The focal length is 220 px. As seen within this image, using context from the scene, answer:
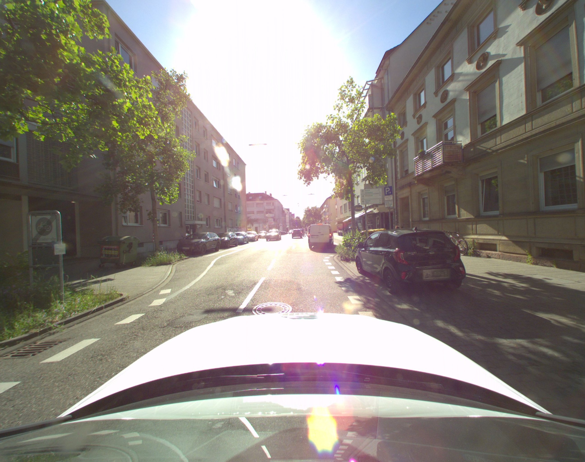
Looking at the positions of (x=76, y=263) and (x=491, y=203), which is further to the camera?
(x=76, y=263)

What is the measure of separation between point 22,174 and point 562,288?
67.5ft

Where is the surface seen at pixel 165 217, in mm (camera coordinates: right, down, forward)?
(-11707, -1086, 19472)

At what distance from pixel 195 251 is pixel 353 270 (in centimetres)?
1208

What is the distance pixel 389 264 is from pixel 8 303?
317 inches

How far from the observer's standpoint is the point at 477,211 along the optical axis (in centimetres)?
938

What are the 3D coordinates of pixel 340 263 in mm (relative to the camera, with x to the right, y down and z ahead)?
(1959, 1507, 9800)

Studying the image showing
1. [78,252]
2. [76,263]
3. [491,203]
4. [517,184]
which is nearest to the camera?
[517,184]

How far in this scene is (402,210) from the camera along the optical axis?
16.4 m

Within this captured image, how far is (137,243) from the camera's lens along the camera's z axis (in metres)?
10.6

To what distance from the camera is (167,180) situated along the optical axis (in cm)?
1090

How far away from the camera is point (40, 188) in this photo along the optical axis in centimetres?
984

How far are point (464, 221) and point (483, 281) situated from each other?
18.8 feet

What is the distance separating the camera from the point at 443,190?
11.6m

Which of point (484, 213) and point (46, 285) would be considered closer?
point (46, 285)

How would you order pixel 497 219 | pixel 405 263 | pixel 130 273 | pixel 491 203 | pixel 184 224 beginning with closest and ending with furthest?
pixel 405 263 → pixel 497 219 → pixel 130 273 → pixel 491 203 → pixel 184 224

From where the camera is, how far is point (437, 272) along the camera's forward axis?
4.76 metres

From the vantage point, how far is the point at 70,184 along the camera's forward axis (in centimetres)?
1326

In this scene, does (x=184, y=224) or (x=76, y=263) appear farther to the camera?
(x=184, y=224)

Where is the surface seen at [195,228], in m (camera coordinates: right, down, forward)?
(-11.10, -0.14, 24.06)

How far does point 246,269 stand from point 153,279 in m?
3.26

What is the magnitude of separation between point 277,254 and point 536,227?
37.0 ft

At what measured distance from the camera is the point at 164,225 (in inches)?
752
